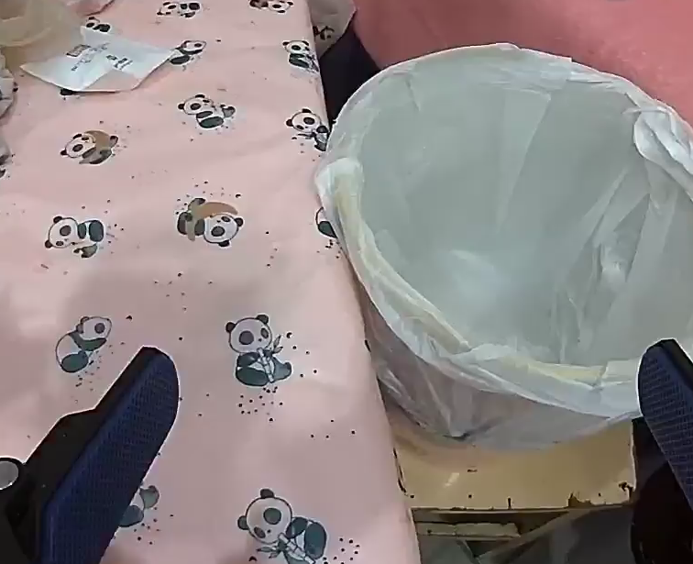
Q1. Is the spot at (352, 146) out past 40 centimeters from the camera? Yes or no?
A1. no

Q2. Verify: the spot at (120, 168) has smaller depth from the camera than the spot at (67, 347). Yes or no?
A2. no

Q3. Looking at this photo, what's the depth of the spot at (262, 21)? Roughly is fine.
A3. 40 centimeters

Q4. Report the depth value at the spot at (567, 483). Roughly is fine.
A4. 46 centimeters

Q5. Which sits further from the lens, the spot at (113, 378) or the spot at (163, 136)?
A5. the spot at (163, 136)

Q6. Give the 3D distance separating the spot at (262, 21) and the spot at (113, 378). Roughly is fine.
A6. 29 centimeters

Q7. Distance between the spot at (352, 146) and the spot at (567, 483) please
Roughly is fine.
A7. 36 centimeters

